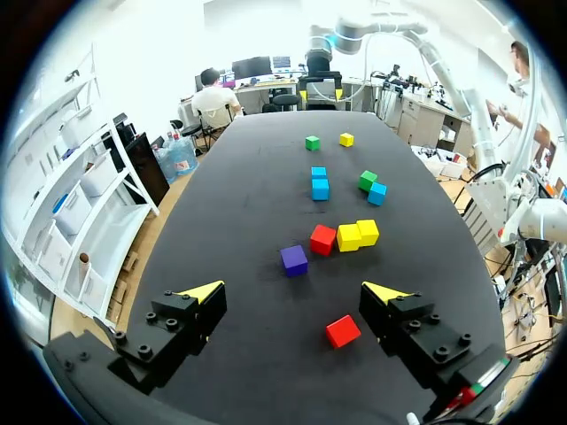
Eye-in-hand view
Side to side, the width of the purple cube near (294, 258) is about 0.031 metres.
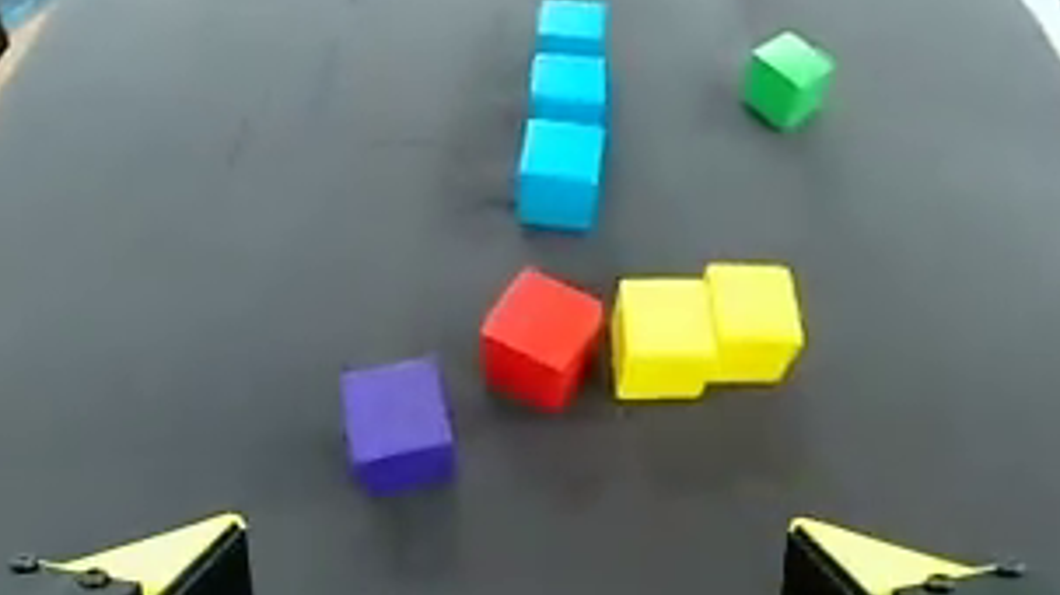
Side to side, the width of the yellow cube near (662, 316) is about 0.032 metres.
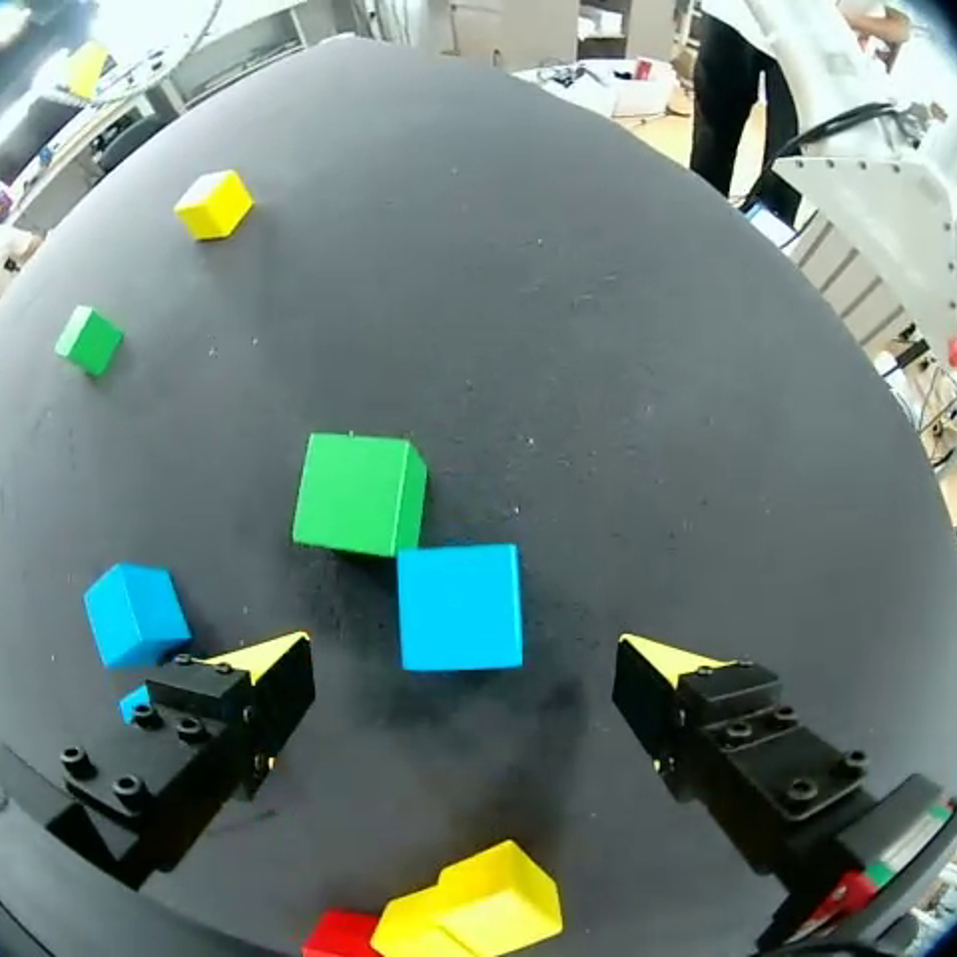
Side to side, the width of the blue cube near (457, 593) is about 0.029 metres.
